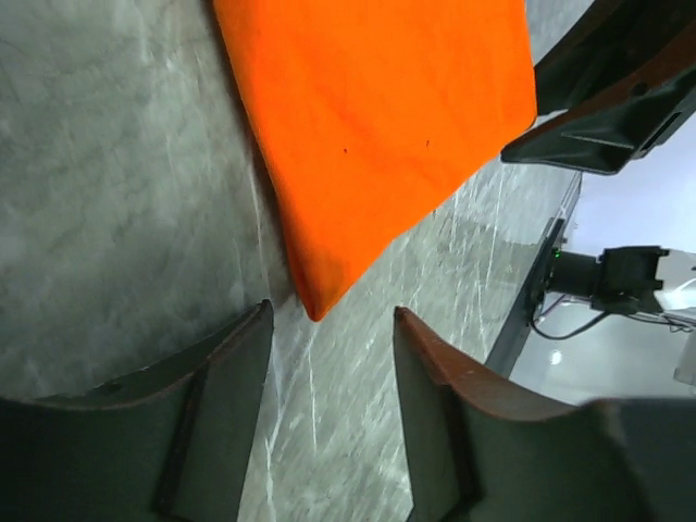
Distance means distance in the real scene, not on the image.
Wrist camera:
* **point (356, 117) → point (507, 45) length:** 128 millimeters.
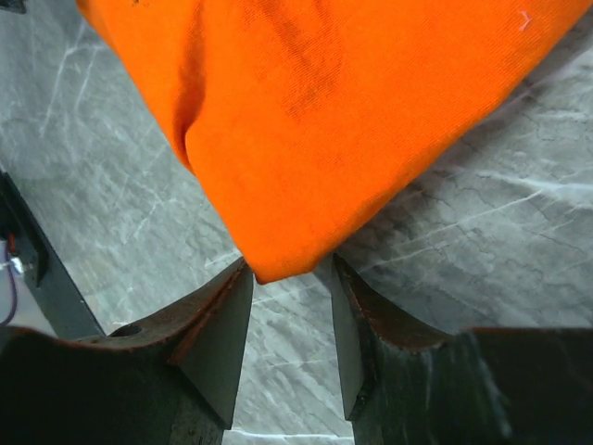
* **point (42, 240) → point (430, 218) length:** 427 millimeters.
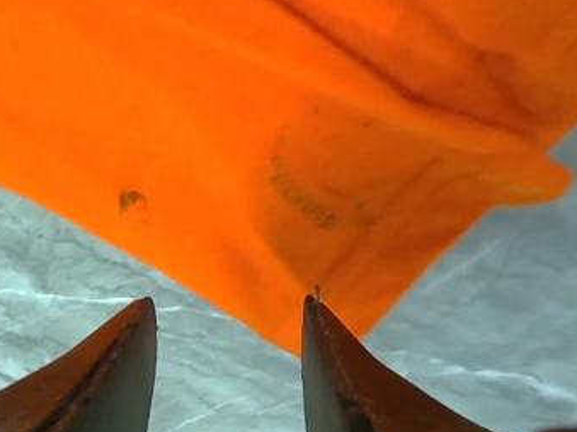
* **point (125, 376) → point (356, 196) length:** 90 millimeters.
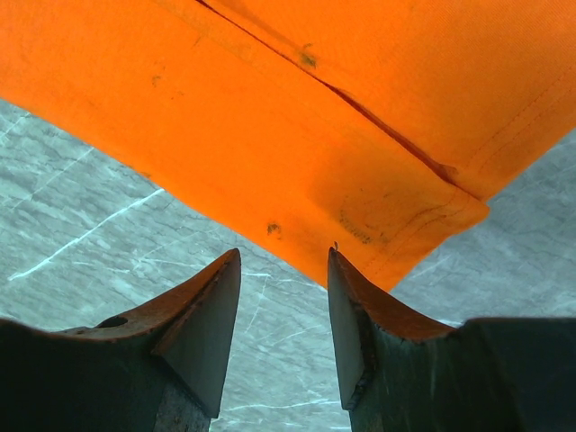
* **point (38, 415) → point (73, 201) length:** 223 millimeters.
